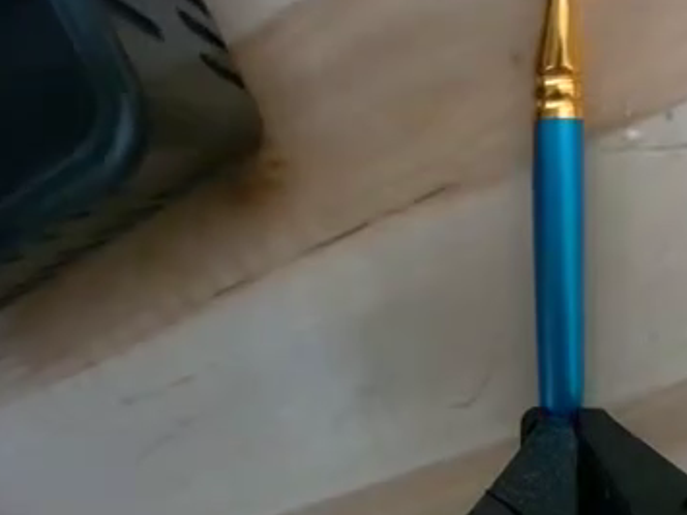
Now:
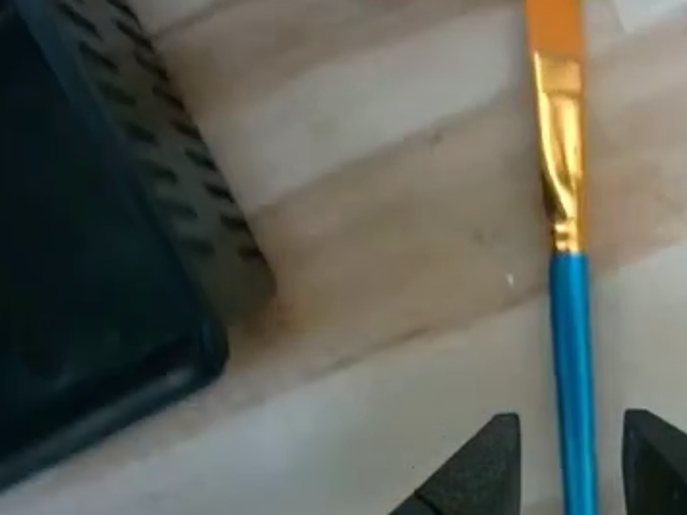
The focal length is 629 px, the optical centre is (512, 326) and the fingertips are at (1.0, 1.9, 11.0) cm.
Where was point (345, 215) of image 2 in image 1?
[350, 38]
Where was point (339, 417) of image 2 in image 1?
[333, 303]
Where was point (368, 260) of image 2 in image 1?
[377, 98]
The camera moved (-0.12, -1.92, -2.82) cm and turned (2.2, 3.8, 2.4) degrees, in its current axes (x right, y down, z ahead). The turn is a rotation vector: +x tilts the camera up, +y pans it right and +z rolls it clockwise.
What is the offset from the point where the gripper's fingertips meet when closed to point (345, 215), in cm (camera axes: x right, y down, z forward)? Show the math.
Same point in image 1: (350, 38)
Lens distortion: small
Without the rotation = (350, 38) rotated by (-2.2, -3.8, -2.4) degrees = (296, 69)
Parallax in y = 69 - 215 = -146 px
Pixels from centre = 69 - 326 = -257 px
Depth = (focal length · move down - pixels from centre · move ahead) / parallax = (629 · (-1.92) - (-257) · (-2.82)) / (-146) = (-1207.68 - 724.74) / (-146) = -1932.42 / (-146) = 13.2 cm
Right of the camera = (x - centre x) · depth / focal length = (345 - 512) · 13.2 / 629 = -3.5 cm
Down from the camera = (y - centre y) · depth / focal length = (215 - 326) · 13.2 / 629 = -2.3 cm
From the fingertips = (right, down, depth) - fingertips = (-3.5, -2.3, 13.2) - (1.0, 1.9, 11.0) = (-4.5, -4.2, 2.2) cm
Between the fingers? no
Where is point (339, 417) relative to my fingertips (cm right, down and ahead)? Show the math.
Same point in image 1: (333, 303)
Lens distortion: small
Without the rotation = (333, 303) rotated by (-2.2, -3.8, -2.4) degrees = (287, 335)
Parallax in y = 335 - 417 = -82 px
Pixels from centre = 335 - 326 = 9 px
Depth = (focal length · move down - pixels from centre · move ahead) / parallax = (629 · (-1.92) - 9 · (-2.82)) / (-82) = (-1207.68 - (-25.38)) / (-82) = -1182.3 / (-82) = 14.4 cm
Right of the camera = (x - centre x) · depth / focal length = (339 - 512) · 14.4 / 629 = -4.0 cm
Down from the camera = (y - centre y) · depth / focal length = (417 - 326) · 14.4 / 629 = 2.1 cm
From the fingertips = (right, down, depth) - fingertips = (-4.0, 2.1, 14.4) - (1.0, 1.9, 11.0) = (-5.0, 0.2, 3.4) cm
Between the fingers? no
